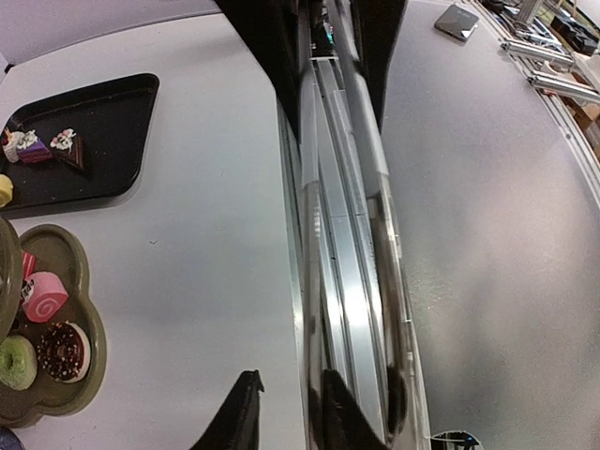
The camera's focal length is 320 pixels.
**Checking: how far is the chocolate doughnut located at <64, 350> from my camera right now, in mm?**
approx. 264 millimetres

**Checking: how far is the spot at pixel <82, 272> from my camera right now, in mm?**
approx. 324 millimetres

**Checking: how far is the pink swirl roll located at <42, 295> from my camera right now, in mm?**
approx. 278 millimetres

**Checking: how far is the spot at pixel <69, 20> from my camera right now, in mm?**
approx. 528 millimetres

**Checking: how far is the spot at pixel <233, 287> from my camera right now, in mm?**
approx. 334 millimetres

**Checking: how far is the spot at pixel <470, 436> from my camera right now, in mm?**
approx. 249 millimetres

